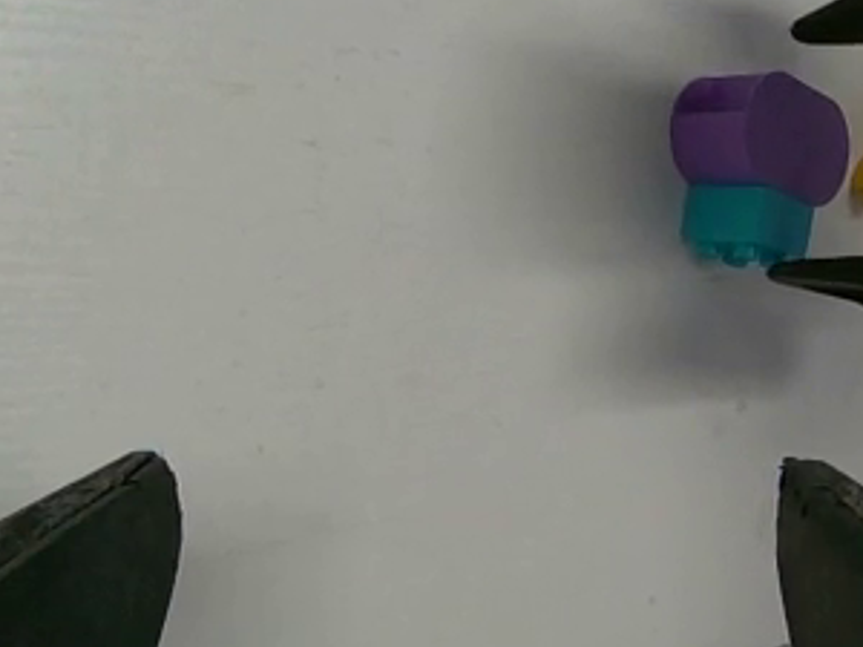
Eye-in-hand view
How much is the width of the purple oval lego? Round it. Approximately 4 cm.
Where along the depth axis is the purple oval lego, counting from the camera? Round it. 36 cm.
